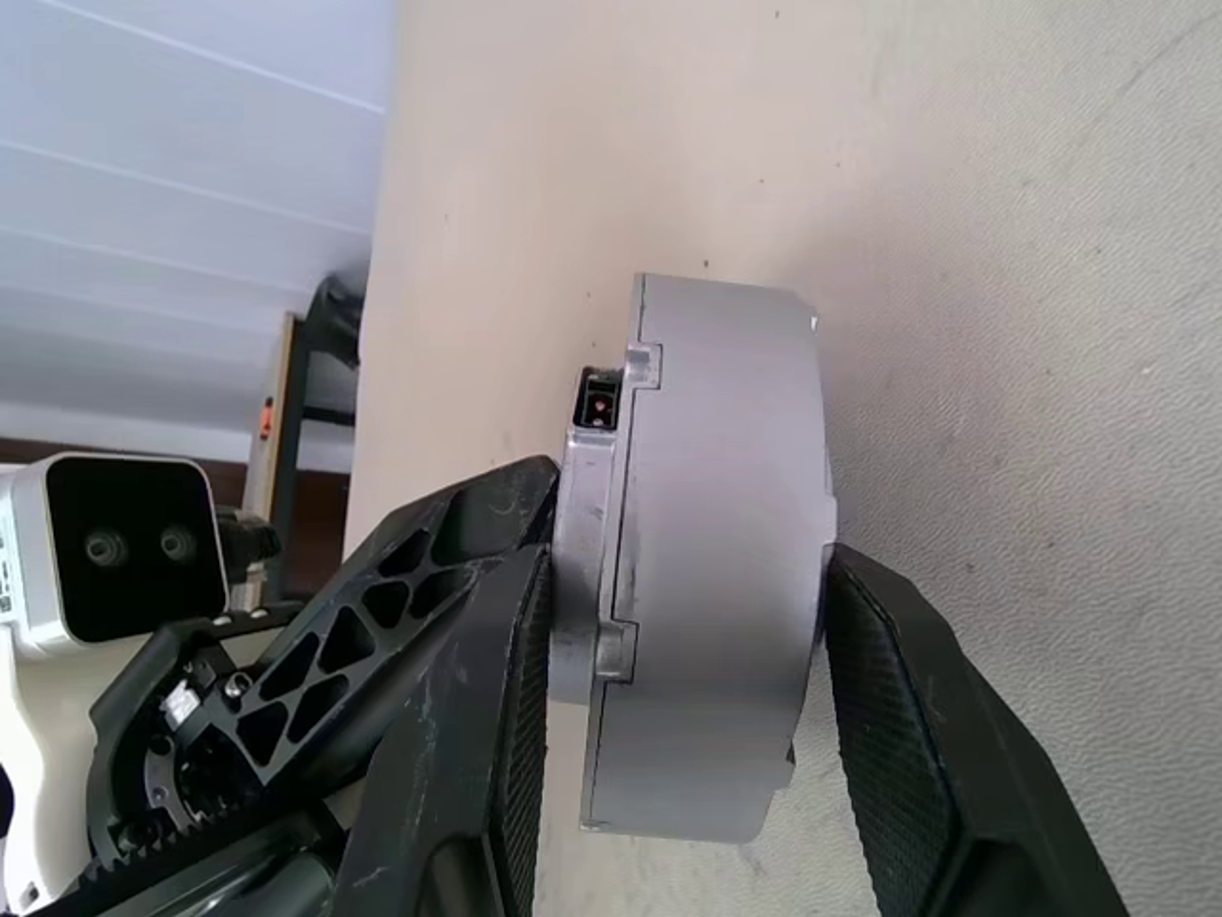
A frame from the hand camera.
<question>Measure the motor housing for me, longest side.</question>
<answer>~7.4 cm</answer>
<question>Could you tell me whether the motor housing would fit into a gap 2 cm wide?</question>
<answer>no</answer>
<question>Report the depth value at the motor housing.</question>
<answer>~8.6 cm</answer>
